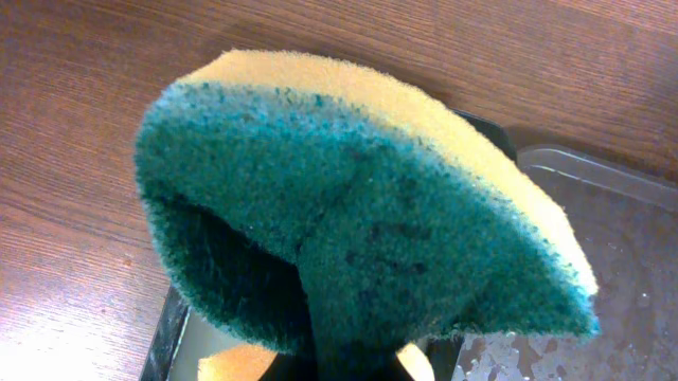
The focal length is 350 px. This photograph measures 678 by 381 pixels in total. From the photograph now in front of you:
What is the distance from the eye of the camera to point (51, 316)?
24.7cm

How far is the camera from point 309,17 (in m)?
0.265

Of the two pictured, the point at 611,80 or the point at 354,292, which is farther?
the point at 611,80

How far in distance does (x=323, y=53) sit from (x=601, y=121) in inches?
8.97

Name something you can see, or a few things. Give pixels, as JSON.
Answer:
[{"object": "yellow-and-green sponge", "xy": [359, 221]}]

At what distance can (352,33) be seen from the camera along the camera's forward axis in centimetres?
26.5

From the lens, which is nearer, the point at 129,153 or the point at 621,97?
the point at 129,153

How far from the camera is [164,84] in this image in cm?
25.7

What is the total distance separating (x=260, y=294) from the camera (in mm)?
78

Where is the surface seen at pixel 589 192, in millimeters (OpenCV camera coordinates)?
(196, 1, 267)

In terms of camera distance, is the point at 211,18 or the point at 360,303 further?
the point at 211,18

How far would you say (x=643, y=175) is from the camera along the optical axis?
0.268 m

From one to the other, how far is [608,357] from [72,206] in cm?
42.1

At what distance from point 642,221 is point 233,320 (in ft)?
1.066

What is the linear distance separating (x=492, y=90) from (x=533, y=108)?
0.036 metres

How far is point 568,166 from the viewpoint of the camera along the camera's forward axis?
0.263 metres

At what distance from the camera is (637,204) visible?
0.882ft

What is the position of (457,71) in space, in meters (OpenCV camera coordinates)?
(0.092, -0.094, 0.268)
